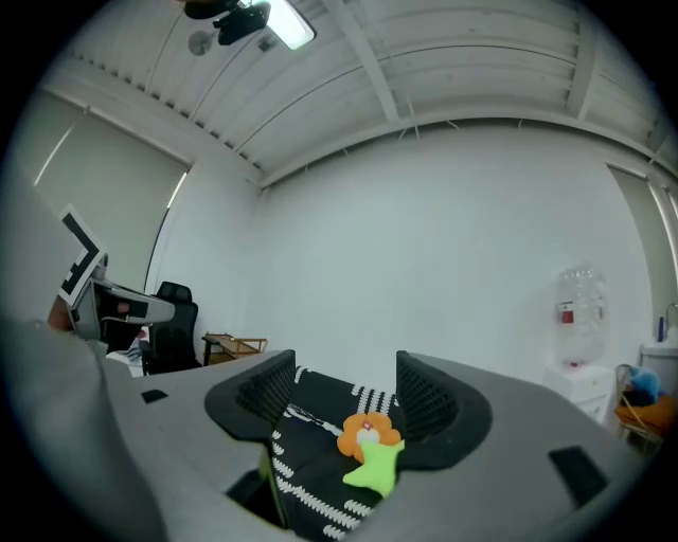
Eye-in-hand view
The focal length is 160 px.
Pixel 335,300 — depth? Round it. Approx. 115cm
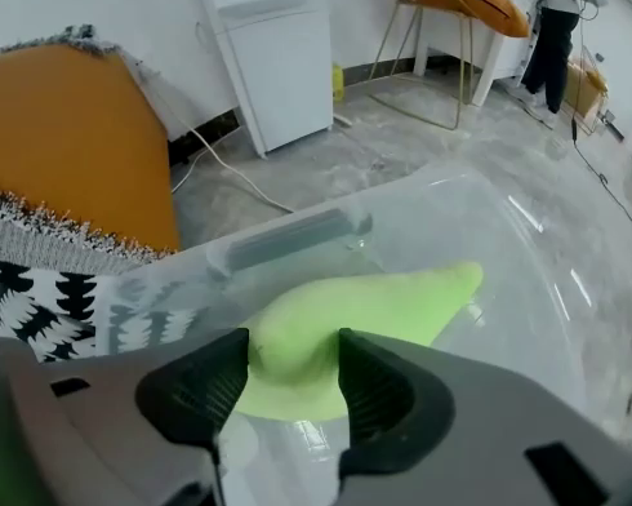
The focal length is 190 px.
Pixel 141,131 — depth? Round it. Approx. 33cm
